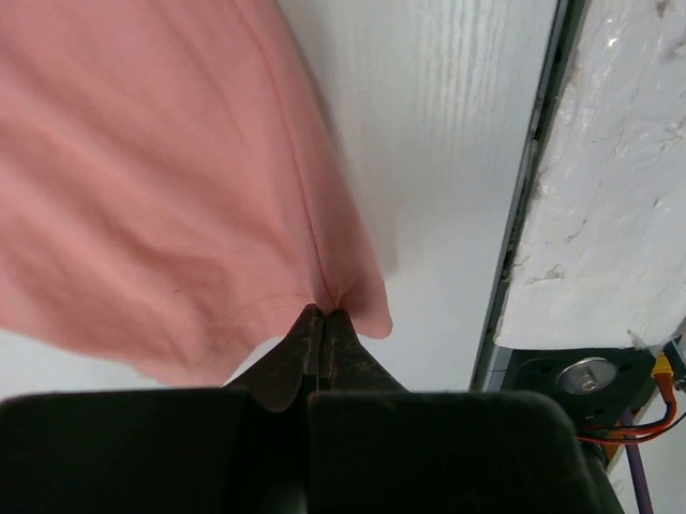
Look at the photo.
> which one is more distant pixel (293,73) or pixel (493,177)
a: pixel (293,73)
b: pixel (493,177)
b
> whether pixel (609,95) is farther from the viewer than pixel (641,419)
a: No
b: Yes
a
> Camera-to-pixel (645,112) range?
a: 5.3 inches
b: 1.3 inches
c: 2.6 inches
a
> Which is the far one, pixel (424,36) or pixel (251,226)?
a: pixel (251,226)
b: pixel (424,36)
a
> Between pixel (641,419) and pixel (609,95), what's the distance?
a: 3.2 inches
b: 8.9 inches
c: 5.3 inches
b
